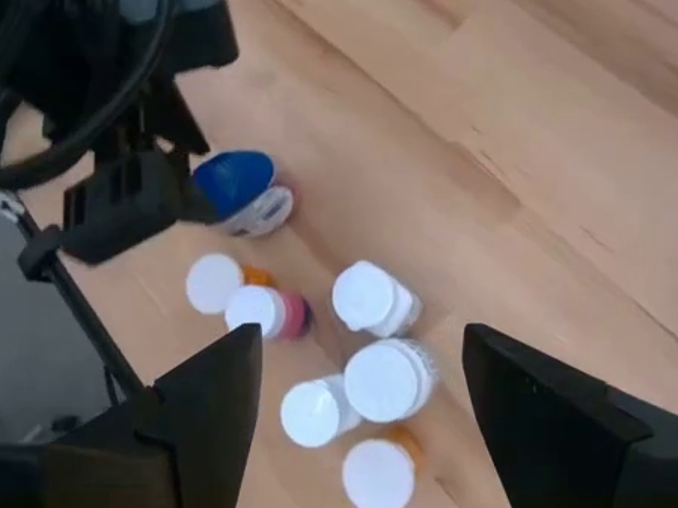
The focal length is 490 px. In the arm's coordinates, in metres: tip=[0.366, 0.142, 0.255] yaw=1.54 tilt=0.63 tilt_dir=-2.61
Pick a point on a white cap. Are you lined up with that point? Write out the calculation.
White cap: pixel (377, 466)
Where the gripper would land if lowered vertically: (471, 341)
Error right in the image ≈ -0.053 m
Error up in the image ≈ -0.076 m
Image right, in the arm's axes = (cos(yaw), sin(yaw)) = (cos(1.54), sin(1.54)) = (0.031, 1.000)
Image up, in the arm's axes = (-sin(yaw), cos(yaw)) = (-1.000, 0.031)
Move = error right * image right + error up * image up = -0.053 * (0.031, 1.000) + (-0.076) * (-1.000, 0.031) = (0.074, -0.055) m
Goal = tip + move = (0.366, 0.142) + (0.074, -0.055) = (0.440, 0.087) m
Length of the move = sqrt(0.074^2 + (-0.055)^2) = 0.092 m
Lined up (within 0.02 m)? 0.092 >= 0.02, so no
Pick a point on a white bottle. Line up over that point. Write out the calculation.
White bottle: pixel (377, 306)
Where the gripper would land if lowered vertically: (471, 341)
Error right in the image ≈ -0.048 m
Error up in the image ≈ 0.021 m
Image right, in the arm's axes = (cos(yaw), sin(yaw)) = (cos(1.54), sin(1.54)) = (0.031, 1.000)
Image up, in the arm's axes = (-sin(yaw), cos(yaw)) = (-1.000, 0.031)
Move = error right * image right + error up * image up = -0.048 * (0.031, 1.000) + 0.021 * (-1.000, 0.031) = (-0.022, -0.047) m
Goal = tip + move = (0.366, 0.142) + (-0.022, -0.047) = (0.344, 0.095) m
Length of the move = sqrt((-0.022)^2 + (-0.047)^2) = 0.052 m
Lined up before moving (within 0.02 m)? 0.052 >= 0.02, so no
